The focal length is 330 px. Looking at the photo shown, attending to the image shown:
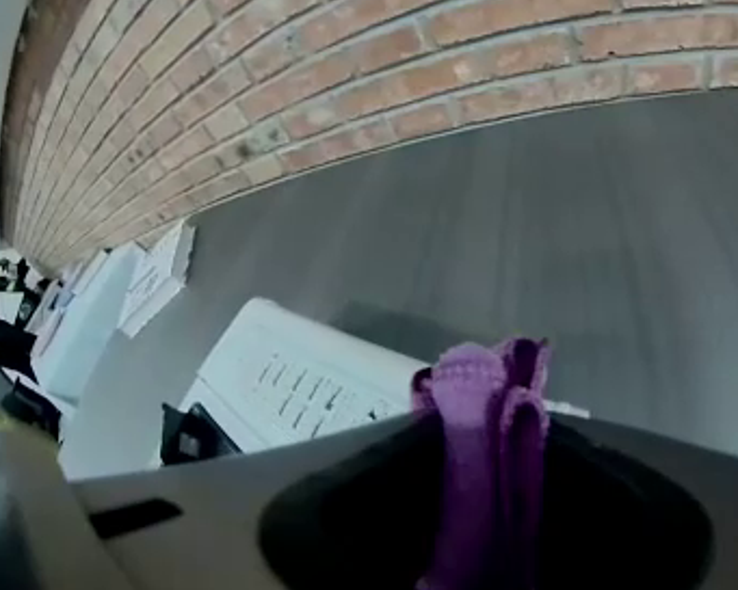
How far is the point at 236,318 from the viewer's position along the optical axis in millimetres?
277

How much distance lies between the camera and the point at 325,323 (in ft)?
1.145

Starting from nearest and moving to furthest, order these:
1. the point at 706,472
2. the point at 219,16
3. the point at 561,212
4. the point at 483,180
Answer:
the point at 706,472 < the point at 561,212 < the point at 483,180 < the point at 219,16

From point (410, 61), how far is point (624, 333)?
0.432m

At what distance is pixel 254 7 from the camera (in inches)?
15.52

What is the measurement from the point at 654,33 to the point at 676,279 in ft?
1.095

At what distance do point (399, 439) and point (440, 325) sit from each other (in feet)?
0.629

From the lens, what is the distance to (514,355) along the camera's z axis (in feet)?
0.322

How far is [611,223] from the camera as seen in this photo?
223 mm

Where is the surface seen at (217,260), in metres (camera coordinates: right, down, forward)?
(-0.275, -0.057, 0.605)

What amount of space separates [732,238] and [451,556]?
0.289 meters

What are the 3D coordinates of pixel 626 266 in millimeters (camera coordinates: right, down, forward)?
(195, -18, 196)

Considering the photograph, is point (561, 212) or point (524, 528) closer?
point (524, 528)

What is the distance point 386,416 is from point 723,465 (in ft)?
0.436

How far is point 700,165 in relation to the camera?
0.190 meters

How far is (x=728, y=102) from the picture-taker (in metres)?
0.193

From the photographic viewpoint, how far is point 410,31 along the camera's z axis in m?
0.352

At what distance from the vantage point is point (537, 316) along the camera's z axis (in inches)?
8.75

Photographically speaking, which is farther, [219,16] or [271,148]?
[271,148]

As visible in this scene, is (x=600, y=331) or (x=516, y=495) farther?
(x=600, y=331)

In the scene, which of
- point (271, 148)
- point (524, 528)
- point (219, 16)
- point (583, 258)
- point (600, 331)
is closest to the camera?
point (524, 528)

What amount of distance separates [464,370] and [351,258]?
304 mm

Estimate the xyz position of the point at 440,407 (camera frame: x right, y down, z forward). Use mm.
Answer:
(20, 35, 97)
